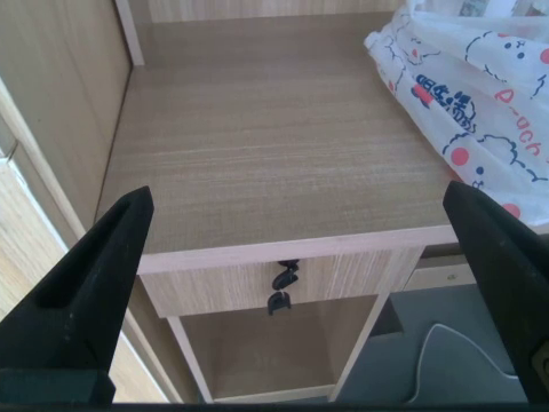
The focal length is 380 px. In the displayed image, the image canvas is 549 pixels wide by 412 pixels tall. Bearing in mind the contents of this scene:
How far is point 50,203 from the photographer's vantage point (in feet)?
0.88

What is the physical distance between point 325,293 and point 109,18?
0.41 metres

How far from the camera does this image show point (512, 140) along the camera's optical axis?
1.056ft

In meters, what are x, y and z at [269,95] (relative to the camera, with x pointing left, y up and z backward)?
(0.007, 0.139, -0.476)

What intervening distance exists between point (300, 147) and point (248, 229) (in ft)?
0.41

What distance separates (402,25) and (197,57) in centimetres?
27.6

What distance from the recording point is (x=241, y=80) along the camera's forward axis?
496mm

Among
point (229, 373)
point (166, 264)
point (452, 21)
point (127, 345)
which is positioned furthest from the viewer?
point (229, 373)

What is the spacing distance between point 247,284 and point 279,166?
0.423ft

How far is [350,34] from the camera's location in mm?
592

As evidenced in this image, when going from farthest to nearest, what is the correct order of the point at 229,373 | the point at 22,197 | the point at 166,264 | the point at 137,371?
the point at 229,373
the point at 137,371
the point at 166,264
the point at 22,197

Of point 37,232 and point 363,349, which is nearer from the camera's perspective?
point 37,232

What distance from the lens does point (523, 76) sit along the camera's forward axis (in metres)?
0.30

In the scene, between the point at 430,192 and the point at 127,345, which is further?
the point at 127,345

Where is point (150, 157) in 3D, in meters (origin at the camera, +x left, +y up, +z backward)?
(0.132, 0.051, -0.393)

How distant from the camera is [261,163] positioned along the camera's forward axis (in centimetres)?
39.2

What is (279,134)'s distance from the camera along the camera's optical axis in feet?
1.40

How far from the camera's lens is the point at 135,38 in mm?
485

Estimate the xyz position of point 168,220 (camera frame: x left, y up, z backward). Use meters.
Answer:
(0.097, -0.014, -0.339)

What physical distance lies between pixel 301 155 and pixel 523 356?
328mm

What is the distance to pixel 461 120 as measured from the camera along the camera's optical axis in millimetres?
363

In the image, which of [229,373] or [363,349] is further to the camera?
[363,349]

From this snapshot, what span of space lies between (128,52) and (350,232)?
403 mm
